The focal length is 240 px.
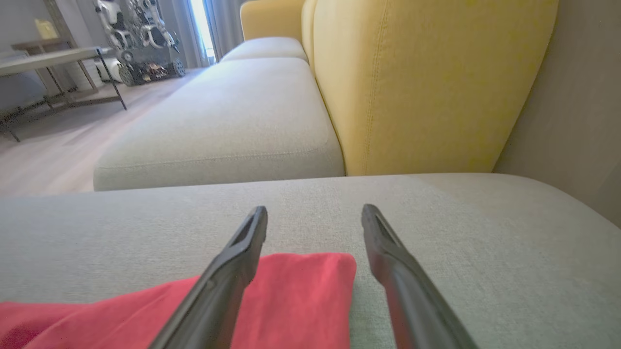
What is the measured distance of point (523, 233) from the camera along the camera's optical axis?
24.7cm

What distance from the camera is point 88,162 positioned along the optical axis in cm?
123.9

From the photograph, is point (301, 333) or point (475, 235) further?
point (475, 235)

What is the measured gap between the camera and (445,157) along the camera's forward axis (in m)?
0.463

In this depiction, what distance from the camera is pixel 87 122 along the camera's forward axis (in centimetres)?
174.8

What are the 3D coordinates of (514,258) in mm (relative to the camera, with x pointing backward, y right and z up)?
(-220, 193, -61)

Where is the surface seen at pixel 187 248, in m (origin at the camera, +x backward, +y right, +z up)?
(-0.241, -0.126, -0.056)

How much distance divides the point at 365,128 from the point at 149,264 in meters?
0.392

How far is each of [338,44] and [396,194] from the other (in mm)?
433

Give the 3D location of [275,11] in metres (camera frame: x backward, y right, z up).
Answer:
(-2.282, -0.346, 1.771)

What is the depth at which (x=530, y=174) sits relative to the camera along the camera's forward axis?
0.431 meters

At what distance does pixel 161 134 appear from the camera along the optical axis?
54.3 cm

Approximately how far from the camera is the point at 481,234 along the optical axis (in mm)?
246

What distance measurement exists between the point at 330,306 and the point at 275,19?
283.5cm

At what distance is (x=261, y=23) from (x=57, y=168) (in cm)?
213.0

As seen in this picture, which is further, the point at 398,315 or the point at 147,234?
the point at 147,234

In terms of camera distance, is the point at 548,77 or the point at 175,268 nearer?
the point at 175,268

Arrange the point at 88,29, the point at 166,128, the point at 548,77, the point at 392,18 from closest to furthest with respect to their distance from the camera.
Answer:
the point at 392,18 < the point at 548,77 < the point at 166,128 < the point at 88,29

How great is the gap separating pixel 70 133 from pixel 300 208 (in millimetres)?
2151

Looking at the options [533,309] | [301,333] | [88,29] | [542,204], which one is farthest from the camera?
[88,29]

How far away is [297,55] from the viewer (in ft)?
4.928

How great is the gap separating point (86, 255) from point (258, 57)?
1488 millimetres

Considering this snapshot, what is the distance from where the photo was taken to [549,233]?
0.813 ft
